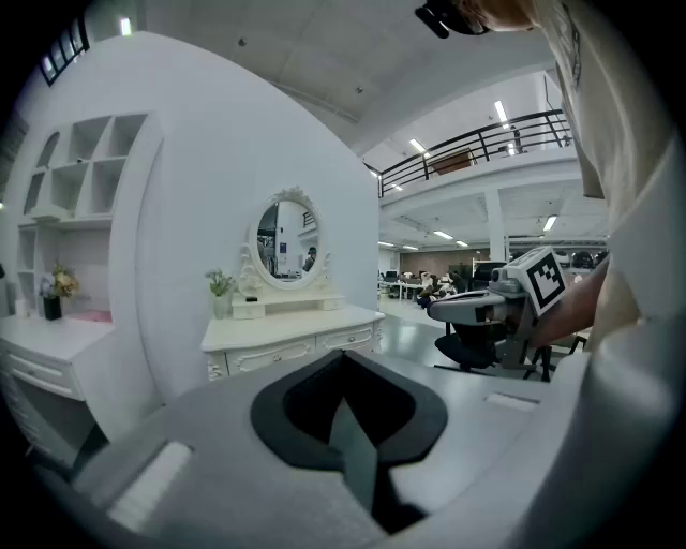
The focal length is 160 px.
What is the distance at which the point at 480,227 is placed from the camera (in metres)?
3.993

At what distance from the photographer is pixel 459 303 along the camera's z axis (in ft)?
0.618

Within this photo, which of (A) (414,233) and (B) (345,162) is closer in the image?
(B) (345,162)

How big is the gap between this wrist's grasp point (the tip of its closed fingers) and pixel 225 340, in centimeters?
72.1

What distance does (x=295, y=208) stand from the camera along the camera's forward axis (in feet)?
3.786

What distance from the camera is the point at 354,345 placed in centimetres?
92.1

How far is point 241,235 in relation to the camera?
3.076 ft

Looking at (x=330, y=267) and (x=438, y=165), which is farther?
(x=438, y=165)

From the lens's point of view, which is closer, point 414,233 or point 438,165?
point 438,165

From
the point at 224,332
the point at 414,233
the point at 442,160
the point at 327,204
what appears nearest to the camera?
the point at 224,332

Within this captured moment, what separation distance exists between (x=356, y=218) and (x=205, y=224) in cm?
122.6

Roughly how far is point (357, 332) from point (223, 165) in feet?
4.595

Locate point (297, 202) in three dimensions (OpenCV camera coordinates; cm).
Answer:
(-34.5, -52.4, 113.0)

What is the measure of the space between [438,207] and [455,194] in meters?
0.680

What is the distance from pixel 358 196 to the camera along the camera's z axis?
1.514m

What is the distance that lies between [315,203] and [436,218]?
4.159m

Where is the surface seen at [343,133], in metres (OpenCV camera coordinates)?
(-0.003, -3.656, 3.492)

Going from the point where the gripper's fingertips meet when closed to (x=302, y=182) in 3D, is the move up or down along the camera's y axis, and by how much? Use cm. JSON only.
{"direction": "up", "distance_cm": 76.2}

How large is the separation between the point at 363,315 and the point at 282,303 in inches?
21.13

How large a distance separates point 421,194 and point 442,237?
115.21 inches

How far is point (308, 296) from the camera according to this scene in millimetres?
1132

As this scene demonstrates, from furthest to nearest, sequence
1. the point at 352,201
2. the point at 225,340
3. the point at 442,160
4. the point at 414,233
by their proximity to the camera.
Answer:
the point at 414,233
the point at 442,160
the point at 352,201
the point at 225,340

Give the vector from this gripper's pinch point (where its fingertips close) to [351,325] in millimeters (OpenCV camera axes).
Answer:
(34, 251, 781)

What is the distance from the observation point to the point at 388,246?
18.541 ft

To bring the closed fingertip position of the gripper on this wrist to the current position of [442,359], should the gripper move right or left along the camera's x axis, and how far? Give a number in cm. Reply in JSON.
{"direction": "right", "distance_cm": 135.5}

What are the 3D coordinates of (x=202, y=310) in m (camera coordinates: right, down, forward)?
(-0.878, 0.239, 0.800)

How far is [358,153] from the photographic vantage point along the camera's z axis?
3994mm
